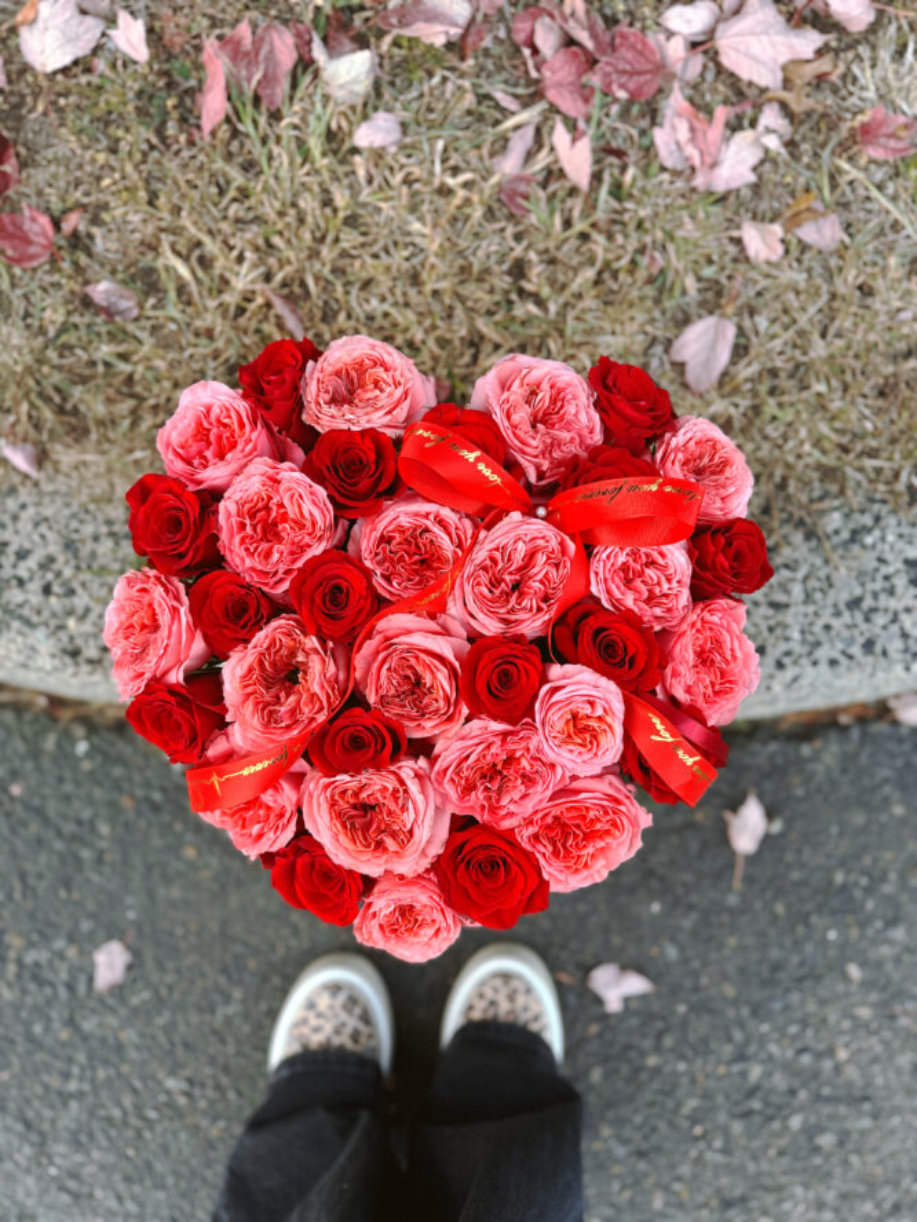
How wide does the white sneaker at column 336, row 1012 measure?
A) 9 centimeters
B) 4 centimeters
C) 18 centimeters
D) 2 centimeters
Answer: A)
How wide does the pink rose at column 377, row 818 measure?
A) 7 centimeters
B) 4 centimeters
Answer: A)
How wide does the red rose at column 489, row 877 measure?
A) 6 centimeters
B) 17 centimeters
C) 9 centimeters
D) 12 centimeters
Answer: A)
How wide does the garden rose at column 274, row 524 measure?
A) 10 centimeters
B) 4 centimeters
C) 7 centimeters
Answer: C)
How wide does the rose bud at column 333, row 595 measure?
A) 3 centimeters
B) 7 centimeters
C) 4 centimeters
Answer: C)
